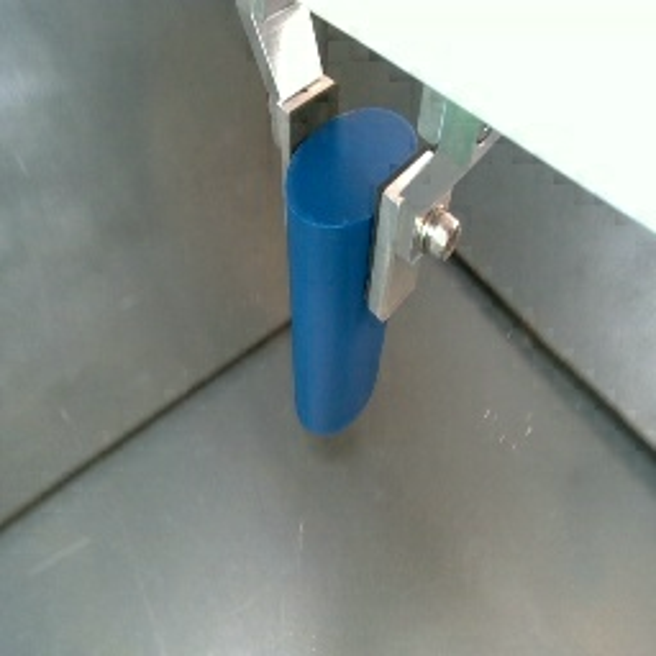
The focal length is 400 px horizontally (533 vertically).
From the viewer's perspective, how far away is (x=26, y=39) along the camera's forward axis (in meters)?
0.197

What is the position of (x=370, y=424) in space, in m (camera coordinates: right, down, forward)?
(0.030, 0.042, 0.239)

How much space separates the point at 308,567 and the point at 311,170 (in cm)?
14.7

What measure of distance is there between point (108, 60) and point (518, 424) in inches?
10.90

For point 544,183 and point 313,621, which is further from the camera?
point 544,183

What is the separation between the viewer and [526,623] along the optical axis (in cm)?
18.9

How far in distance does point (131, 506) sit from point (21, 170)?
0.465ft

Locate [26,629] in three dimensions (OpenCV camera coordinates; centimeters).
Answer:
(-14.0, 10.7, 19.1)

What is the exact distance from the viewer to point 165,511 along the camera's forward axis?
0.216 m

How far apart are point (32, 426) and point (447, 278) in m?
0.266

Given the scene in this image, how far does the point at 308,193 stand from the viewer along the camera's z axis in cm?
12.9

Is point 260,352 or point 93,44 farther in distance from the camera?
point 260,352

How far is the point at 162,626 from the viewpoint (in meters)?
0.190

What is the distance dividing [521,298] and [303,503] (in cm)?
17.2

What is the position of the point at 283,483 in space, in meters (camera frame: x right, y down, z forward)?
(-0.021, 0.063, 0.223)

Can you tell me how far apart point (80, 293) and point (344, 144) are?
0.159 m

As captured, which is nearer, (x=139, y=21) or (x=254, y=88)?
(x=139, y=21)

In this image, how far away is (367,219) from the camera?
12.2 cm

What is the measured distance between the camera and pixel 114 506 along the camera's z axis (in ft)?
0.714

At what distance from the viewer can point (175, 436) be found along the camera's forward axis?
0.236 m

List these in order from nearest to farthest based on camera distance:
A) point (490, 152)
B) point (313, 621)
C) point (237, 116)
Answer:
point (313, 621), point (237, 116), point (490, 152)

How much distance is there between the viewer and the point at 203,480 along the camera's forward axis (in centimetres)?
22.4

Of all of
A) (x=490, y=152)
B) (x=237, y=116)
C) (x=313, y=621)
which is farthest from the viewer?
(x=490, y=152)
